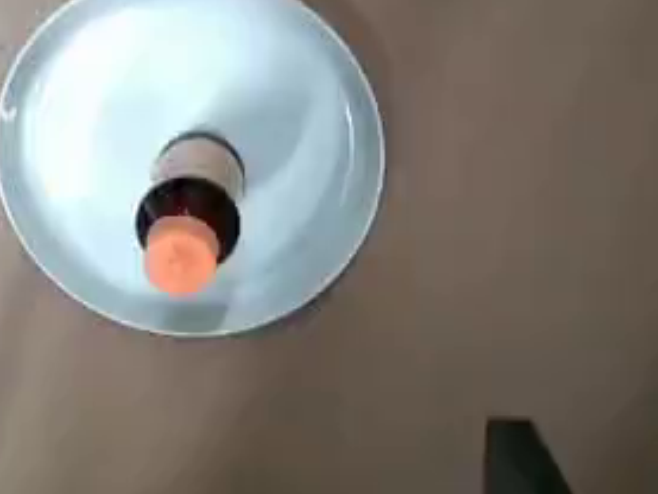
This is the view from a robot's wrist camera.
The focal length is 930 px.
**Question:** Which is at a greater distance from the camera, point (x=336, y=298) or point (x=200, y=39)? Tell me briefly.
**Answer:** Point (x=336, y=298).

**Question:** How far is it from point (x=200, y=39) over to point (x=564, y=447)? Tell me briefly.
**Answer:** 0.300 m

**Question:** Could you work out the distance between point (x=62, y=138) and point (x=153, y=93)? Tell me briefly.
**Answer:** Estimated: 0.049 m.

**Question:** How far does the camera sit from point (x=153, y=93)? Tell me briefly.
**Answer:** Approximately 0.429 m.

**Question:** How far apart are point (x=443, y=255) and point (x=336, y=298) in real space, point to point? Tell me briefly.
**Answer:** It's about 0.059 m.

